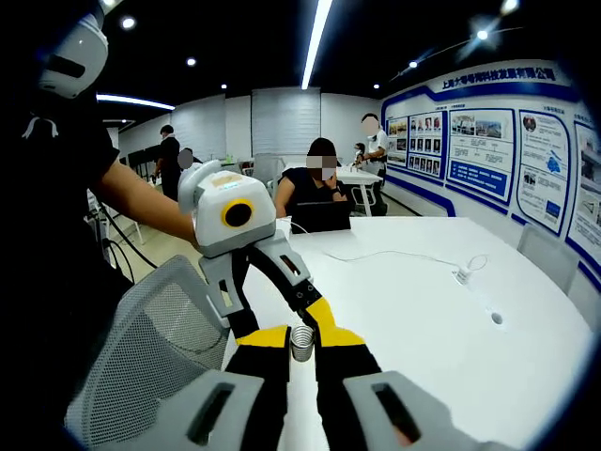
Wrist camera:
Quick check: how far is pixel (x=393, y=325) from pixel (x=274, y=153) (m)? Round it.
~4.7 m

Quick check: how far is pixel (x=248, y=199) from pixel (x=138, y=275) (m)? Round it.
~2.4 m

Quick check: how far is pixel (x=226, y=205) from pixel (x=440, y=121) (m)? Round it.
~3.4 m

So how far away from us is pixel (x=274, y=153) in this picture (m)? Round it.
~4.4 m

camera to pixel (x=256, y=116) distance pls
(in m) Round it.
~4.1 m

Let me know the depth of pixel (x=440, y=121). (in m) Round it.
~2.1 m

